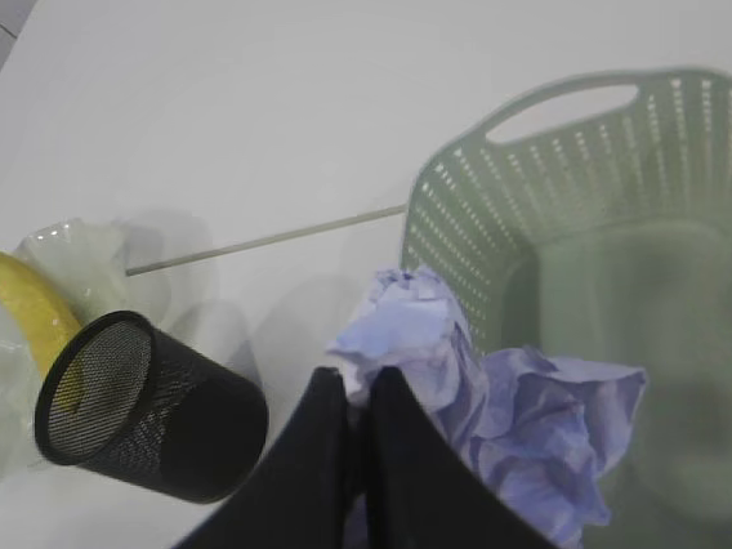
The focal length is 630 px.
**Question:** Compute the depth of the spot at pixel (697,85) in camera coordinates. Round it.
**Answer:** Roughly 26 cm

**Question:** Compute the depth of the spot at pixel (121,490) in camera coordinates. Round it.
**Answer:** Roughly 43 cm

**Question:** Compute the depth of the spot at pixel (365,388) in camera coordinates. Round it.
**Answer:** Roughly 11 cm

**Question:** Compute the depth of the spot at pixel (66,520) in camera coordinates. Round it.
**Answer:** Roughly 45 cm

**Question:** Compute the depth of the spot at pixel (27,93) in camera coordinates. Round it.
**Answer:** Roughly 88 cm

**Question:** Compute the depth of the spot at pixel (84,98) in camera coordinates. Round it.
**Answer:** Roughly 78 cm

